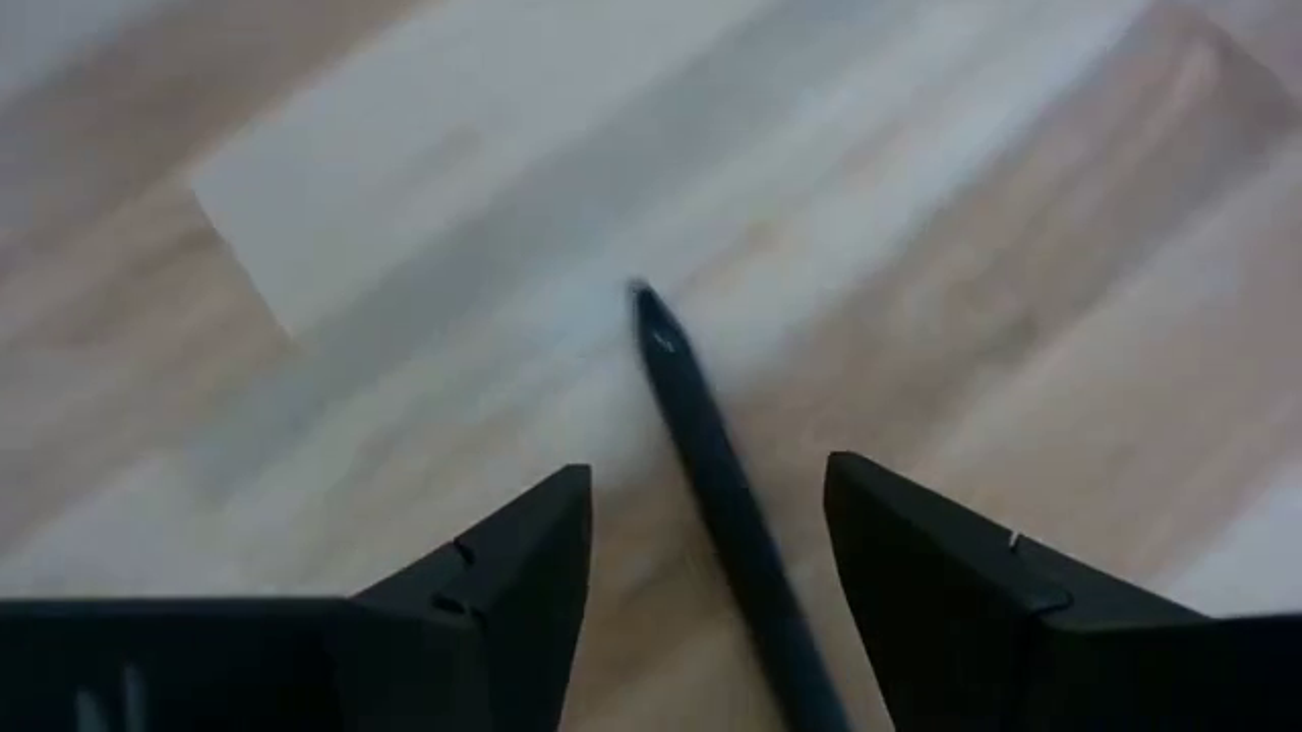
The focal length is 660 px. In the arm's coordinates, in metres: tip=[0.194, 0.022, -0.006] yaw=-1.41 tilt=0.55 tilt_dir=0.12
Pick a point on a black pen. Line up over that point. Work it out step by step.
Black pen: pixel (725, 507)
Where the gripper would land: (709, 488)
Gap right in the image ≈ 0.003 m
Gap up in the image ≈ -0.004 m
Image right, in the arm's axes = (cos(yaw), sin(yaw)) = (cos(-1.41), sin(-1.41)) = (0.160, -0.987)
Image up, in the arm's axes = (-sin(yaw), cos(yaw)) = (0.987, 0.160)
Move = gap right * image right + gap up * image up = 0.003 * (0.160, -0.987) + (-0.004) * (0.987, 0.160) = (-0.003, -0.004) m
New position = tip + move = (0.194, 0.022) + (-0.003, -0.004) = (0.191, 0.018) m
Distance to move = sqrt((-0.003)^2 + (-0.004)^2) = 0.005 m
Already lined up (within 0.02 m)? 0.005 < 0.02, so yes
